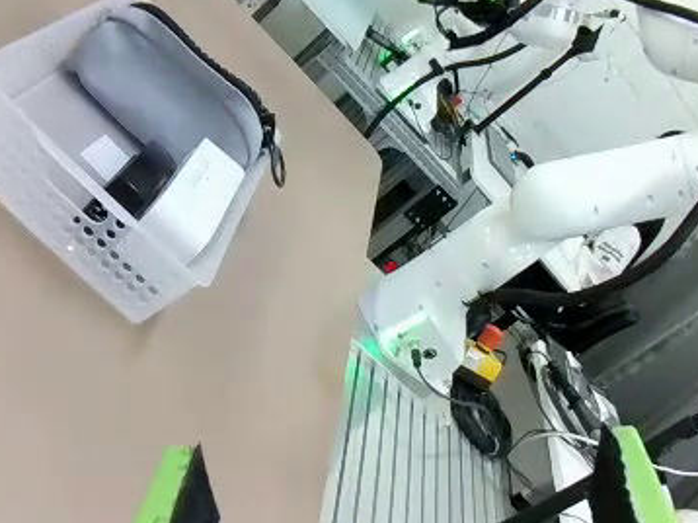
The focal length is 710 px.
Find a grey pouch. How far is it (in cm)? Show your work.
Pixel: (139, 65)
Endpoints: (154, 142), (220, 67)
Size in pixels = √((220 - 154)² + (142 - 67)²) = 100 px
Actual size ≈ 9.0 cm
Depth = focal length · actual size / size in pixels = 710 · 9.0 / 100 = 63.9 cm
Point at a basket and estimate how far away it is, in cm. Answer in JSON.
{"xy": [26, 123], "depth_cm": 41.3}
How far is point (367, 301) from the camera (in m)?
1.09
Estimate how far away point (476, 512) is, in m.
1.00
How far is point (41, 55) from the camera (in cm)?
51.8
